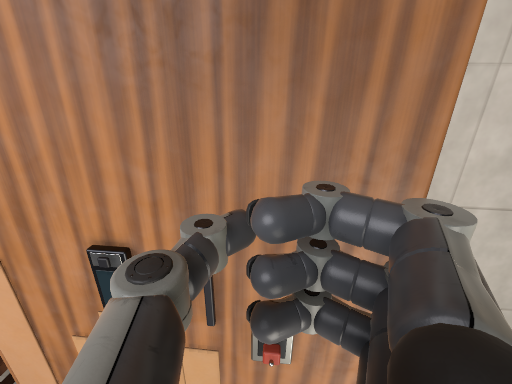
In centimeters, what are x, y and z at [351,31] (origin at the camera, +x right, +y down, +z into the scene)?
(12.0, -20.1, 30.0)

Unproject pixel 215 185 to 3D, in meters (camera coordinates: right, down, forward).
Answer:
(-0.067, -0.011, 0.396)

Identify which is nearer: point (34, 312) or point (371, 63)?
point (371, 63)

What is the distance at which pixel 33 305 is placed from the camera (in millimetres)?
552

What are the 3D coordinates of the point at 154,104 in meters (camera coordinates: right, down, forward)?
(-0.151, -0.130, 0.356)

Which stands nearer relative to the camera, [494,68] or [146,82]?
[146,82]

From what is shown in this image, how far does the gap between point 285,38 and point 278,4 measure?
38mm

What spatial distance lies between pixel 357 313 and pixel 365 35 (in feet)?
1.07

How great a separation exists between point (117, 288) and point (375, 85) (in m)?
0.36

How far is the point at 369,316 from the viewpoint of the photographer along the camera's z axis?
0.390 feet

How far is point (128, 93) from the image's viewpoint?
354 mm

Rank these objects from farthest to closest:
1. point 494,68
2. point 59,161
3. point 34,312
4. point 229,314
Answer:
point 494,68
point 34,312
point 229,314
point 59,161

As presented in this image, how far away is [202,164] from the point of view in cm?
38.4

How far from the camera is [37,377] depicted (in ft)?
2.14

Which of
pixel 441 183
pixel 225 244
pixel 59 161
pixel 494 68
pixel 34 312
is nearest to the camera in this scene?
pixel 225 244

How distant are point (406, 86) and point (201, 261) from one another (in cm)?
34.9

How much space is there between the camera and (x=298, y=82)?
32.7cm

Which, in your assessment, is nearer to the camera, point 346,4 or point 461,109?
point 346,4

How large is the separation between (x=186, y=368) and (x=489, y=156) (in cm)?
142.9

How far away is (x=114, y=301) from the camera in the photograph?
0.08m

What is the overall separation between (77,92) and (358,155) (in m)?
0.43

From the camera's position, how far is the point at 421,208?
0.09m

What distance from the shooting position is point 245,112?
1.142 feet
